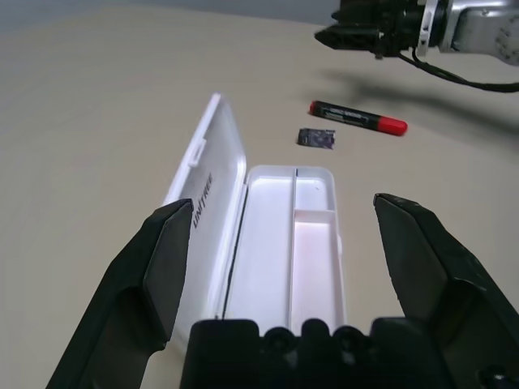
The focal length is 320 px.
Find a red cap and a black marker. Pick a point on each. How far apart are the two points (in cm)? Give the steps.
Red cap: pixel (392, 126), depth ≈ 38.0 cm
Black marker: pixel (339, 113), depth ≈ 40.4 cm
Offset across the image ≈ 6.1 cm
Depth offset = 40.4 - 38.0 = 2.4 cm
Distance = √(offset across the image² + depth offset²) = √(6.1² + 2.4²) = 6.6 cm
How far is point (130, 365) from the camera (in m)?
0.078
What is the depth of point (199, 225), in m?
0.223
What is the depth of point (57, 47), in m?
0.635
